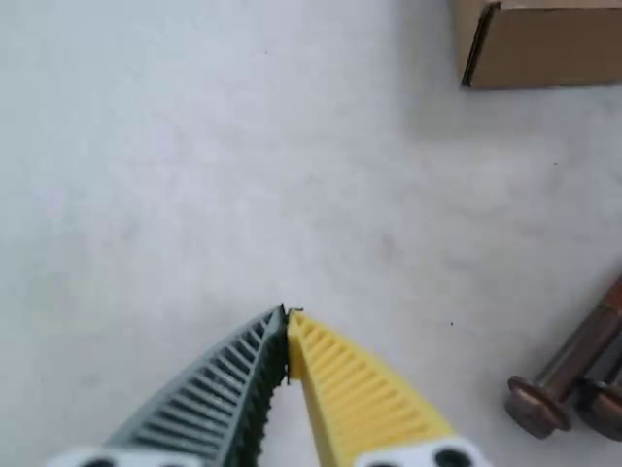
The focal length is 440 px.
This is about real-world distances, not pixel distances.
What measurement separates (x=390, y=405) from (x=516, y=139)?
0.143 m

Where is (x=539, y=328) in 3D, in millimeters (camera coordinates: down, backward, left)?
(34, -159, -82)

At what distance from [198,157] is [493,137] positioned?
13.4cm

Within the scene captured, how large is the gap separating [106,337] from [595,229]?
0.657ft

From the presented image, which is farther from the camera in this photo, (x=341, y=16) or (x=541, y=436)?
(x=341, y=16)

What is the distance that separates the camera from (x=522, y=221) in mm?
175

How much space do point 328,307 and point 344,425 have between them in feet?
0.291

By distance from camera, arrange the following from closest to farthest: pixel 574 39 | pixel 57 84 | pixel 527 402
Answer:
pixel 527 402 < pixel 574 39 < pixel 57 84

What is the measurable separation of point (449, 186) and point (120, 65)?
18.6 cm

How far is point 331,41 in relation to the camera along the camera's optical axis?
225 mm

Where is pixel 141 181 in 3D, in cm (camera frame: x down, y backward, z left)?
(-2.5, -21.0, 8.2)

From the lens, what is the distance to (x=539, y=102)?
19.3cm

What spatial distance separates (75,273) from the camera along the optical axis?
0.197 m

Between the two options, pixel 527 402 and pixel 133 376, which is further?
pixel 133 376

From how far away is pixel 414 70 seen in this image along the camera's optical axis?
21.0 centimetres

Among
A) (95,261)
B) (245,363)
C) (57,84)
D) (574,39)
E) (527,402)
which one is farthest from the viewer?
(57,84)

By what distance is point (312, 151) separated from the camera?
7.96 inches

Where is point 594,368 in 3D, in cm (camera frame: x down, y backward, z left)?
(4.4, -14.5, -9.3)

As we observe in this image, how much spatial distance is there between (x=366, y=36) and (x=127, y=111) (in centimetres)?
12.8

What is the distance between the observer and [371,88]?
0.210m

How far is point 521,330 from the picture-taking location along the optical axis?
0.525ft

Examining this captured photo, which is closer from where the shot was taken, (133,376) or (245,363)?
(245,363)

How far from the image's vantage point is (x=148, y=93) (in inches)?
9.07
